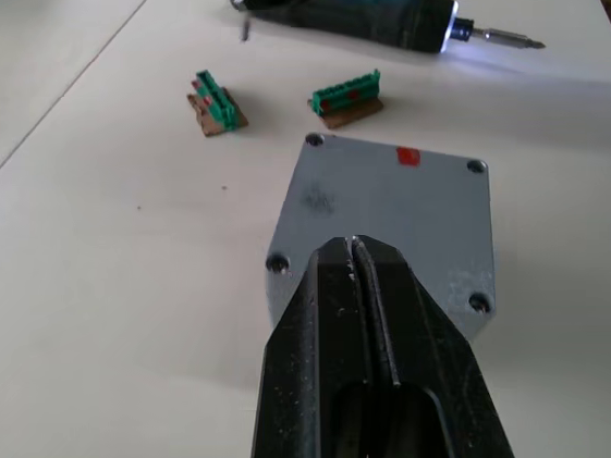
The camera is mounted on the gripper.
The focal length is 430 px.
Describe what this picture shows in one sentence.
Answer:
A black gripper reaches over a square box-like object with a hole at each corner, with two small connector-like parts and a powered screwdriver lying beyond it on a table.
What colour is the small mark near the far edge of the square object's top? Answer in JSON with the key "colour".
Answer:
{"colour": "red"}
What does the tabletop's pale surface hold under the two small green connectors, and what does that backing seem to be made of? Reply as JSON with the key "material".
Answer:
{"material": "cardboard"}
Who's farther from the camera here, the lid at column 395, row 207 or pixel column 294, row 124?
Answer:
Pixel column 294, row 124
